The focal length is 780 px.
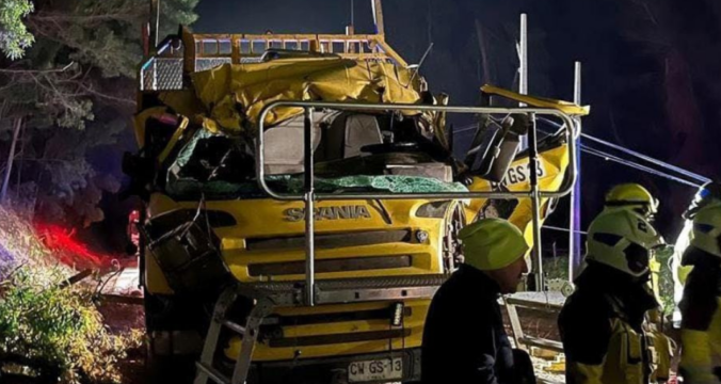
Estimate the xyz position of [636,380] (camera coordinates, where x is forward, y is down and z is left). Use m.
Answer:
(3.40, 0.81, -1.19)

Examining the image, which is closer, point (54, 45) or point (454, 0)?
point (54, 45)

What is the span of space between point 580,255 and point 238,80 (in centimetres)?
1221

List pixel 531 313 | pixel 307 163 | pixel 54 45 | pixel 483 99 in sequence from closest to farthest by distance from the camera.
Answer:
pixel 307 163 < pixel 483 99 < pixel 531 313 < pixel 54 45

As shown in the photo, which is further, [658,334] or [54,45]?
[54,45]

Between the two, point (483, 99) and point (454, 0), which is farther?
point (454, 0)

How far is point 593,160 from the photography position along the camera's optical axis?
29.2 metres

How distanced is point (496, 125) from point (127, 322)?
279 inches

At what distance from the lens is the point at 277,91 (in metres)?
5.93

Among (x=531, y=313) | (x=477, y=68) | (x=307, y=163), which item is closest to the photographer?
(x=307, y=163)

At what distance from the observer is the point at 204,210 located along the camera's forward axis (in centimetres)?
511

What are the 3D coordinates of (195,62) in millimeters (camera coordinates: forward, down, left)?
(7461, -1232, 1567)

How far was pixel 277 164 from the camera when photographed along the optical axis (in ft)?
21.6

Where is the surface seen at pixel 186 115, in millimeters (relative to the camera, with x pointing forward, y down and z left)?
(6196, -603, 1378)

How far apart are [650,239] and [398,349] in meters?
2.04

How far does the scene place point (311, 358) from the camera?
4.94 m

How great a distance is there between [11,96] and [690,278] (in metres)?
15.8

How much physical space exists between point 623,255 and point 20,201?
767 inches

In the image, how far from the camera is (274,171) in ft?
21.4

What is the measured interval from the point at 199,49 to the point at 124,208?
67.4ft

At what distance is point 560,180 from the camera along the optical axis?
21.1 feet

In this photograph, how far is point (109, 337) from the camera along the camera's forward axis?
28.4 feet

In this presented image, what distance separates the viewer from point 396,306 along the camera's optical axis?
197 inches
